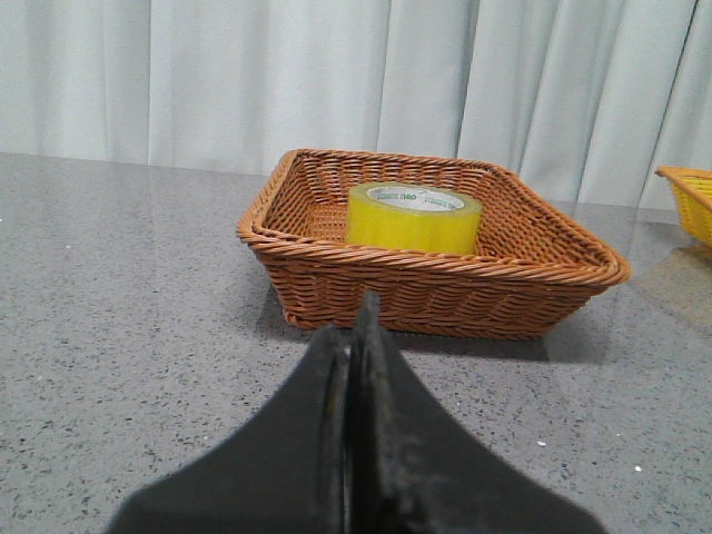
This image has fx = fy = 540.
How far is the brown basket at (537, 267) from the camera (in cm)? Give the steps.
Physical size: about 23.7 cm
Edge pixels: (240, 234), (619, 255)
Size in the image = sqrt((619 - 240)^2 + (255 - 234)^2) = 380 px
Distance = focal length * physical size / size in the image = 540 * 23.7 / 380 = 33.7 cm
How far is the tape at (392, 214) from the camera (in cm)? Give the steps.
Physical size: about 10.5 cm
Edge pixels: (347, 210), (479, 224)
Size in the image = sqrt((479 - 347)^2 + (224 - 210)^2) = 133 px
Distance = focal length * physical size / size in the image = 540 * 10.5 / 133 = 42.6 cm
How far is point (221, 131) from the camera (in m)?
0.764
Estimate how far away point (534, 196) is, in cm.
49.5
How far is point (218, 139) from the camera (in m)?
0.768
